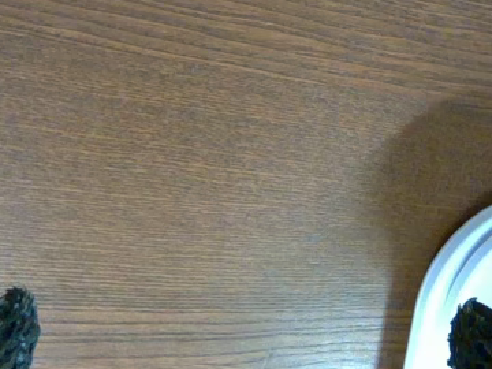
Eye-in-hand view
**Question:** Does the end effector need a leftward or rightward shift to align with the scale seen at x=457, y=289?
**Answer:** right

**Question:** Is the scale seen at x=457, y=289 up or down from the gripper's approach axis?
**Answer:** Down

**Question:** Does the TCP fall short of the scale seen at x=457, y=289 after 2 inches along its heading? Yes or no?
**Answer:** Yes

